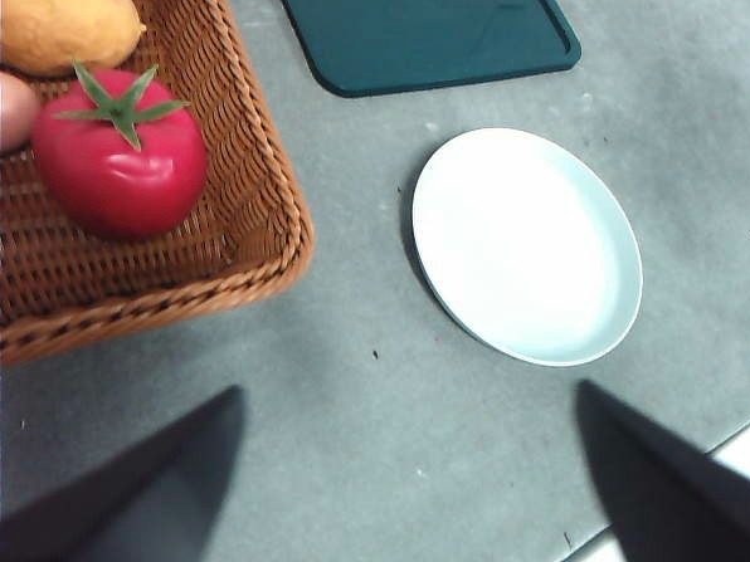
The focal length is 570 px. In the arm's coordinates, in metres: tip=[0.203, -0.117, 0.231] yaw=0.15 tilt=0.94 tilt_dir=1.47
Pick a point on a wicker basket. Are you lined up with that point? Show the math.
Wicker basket: pixel (73, 288)
Spot straight below the gripper: (286, 518)
Error right in the image ≈ -0.123 m
Error up in the image ≈ 0.104 m
Image right, in the arm's axes = (cos(yaw), sin(yaw)) = (cos(0.15), sin(0.15)) = (0.989, 0.149)
Image up, in the arm's axes = (-sin(yaw), cos(yaw)) = (-0.149, 0.989)
Move = error right × image right + error up × image up = -0.123 × (0.989, 0.149) + 0.104 × (-0.149, 0.989) = (-0.137, 0.085) m
Goal = tip + move = (0.203, -0.117) + (-0.137, 0.085) = (0.066, -0.032) m
Distance to move = √((-0.137)² + 0.085²) = 0.161 m
Lined up (within 0.02 m)? 0.161 ≥ 0.02, so no
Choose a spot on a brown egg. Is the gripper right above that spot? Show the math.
Brown egg: pixel (18, 97)
Spot straight below the gripper: (286, 518)
Error right in the image ≈ -0.164 m
Error up in the image ≈ 0.182 m
Image right, in the arm's axes = (cos(yaw), sin(yaw)) = (cos(0.15), sin(0.15)) = (0.989, 0.149)
Image up, in the arm's axes = (-sin(yaw), cos(yaw)) = (-0.149, 0.989)
Move = error right × image right + error up × image up = -0.164 × (0.989, 0.149) + 0.182 × (-0.149, 0.989) = (-0.189, 0.156) m
Goal = tip + move = (0.203, -0.117) + (-0.189, 0.156) = (0.014, 0.039) m
Distance to move = √((-0.189)² + 0.156²) = 0.245 m
Lined up (within 0.02 m)? 0.245 ≥ 0.02, so no
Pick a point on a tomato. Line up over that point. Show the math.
Tomato: pixel (118, 146)
Spot straight below the gripper: (286, 518)
Error right in the image ≈ -0.103 m
Error up in the image ≈ 0.141 m
Image right, in the arm's axes = (cos(yaw), sin(yaw)) = (cos(0.15), sin(0.15)) = (0.989, 0.149)
Image up, in the arm's axes = (-sin(yaw), cos(yaw)) = (-0.149, 0.989)
Move = error right × image right + error up × image up = -0.103 × (0.989, 0.149) + 0.141 × (-0.149, 0.989) = (-0.123, 0.124) m
Goal = tip + move = (0.203, -0.117) + (-0.123, 0.124) = (0.080, 0.007) m
Distance to move = √((-0.123)² + 0.124²) = 0.175 m
Lined up already (within 0.02 m)? 0.175 ≥ 0.02, so no
